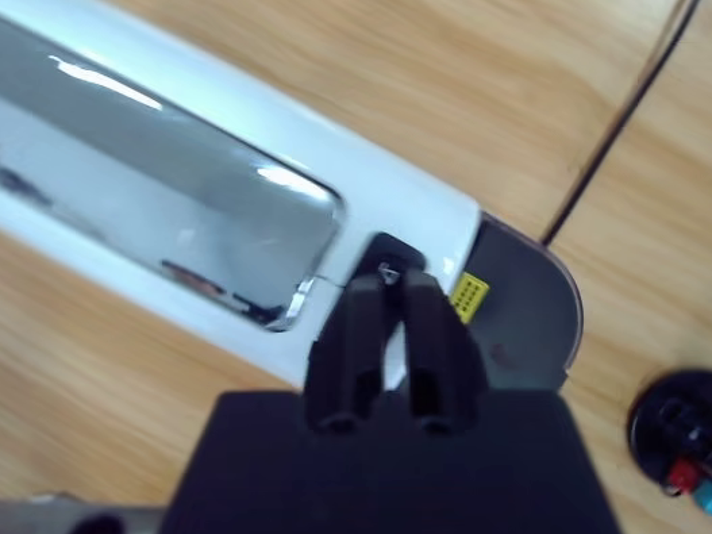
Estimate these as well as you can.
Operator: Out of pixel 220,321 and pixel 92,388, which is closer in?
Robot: pixel 220,321
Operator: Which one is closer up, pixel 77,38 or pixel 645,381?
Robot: pixel 77,38
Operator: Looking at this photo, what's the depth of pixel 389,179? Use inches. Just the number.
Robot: 5
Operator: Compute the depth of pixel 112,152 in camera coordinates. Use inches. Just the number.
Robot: 5
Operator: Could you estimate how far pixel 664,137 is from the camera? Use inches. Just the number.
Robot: 13
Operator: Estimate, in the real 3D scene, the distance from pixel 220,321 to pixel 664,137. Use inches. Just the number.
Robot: 15
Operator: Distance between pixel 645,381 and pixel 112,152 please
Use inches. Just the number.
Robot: 16
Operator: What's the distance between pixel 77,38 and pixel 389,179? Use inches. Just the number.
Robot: 4
